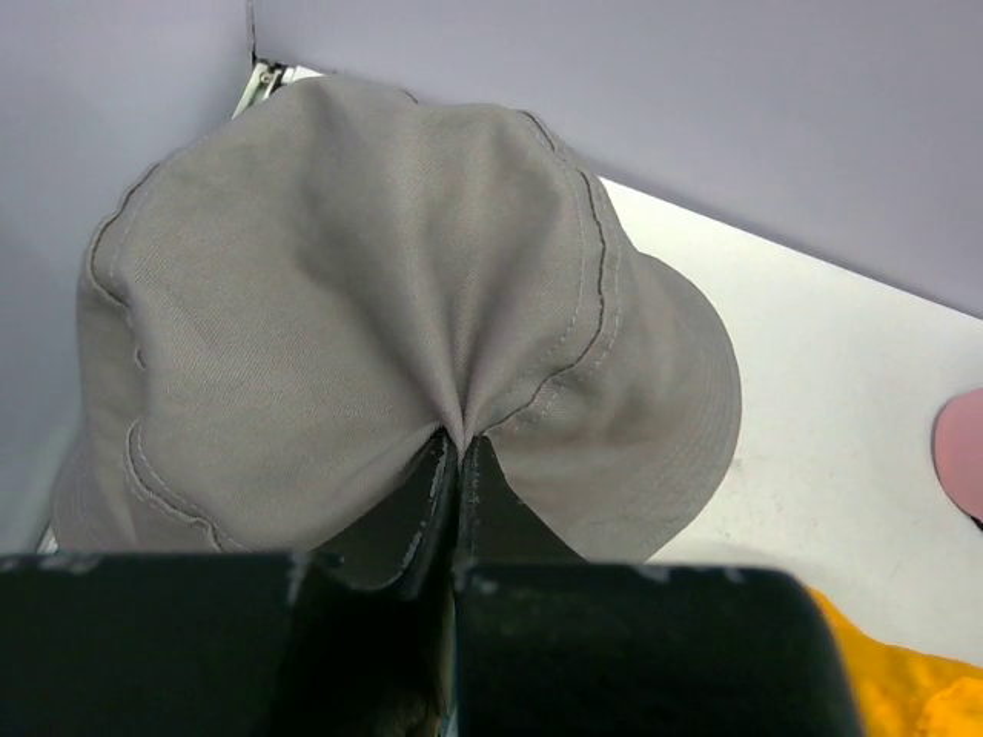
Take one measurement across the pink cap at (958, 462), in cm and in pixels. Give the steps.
Real span: about 11.4 cm
Opposite edges: (958, 396), (958, 505)
Span in pixels = 505 - 396 = 109 px
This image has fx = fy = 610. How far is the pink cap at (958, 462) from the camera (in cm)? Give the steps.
Depth = focal length * real span / span in pixels = 610 * 11.4 / 109 = 63.8 cm
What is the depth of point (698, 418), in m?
0.201
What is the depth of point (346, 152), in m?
0.151
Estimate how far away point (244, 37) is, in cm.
53.7
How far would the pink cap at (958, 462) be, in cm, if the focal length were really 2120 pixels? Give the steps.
Depth = focal length * real span / span in pixels = 2120 * 11.4 / 109 = 221.7 cm
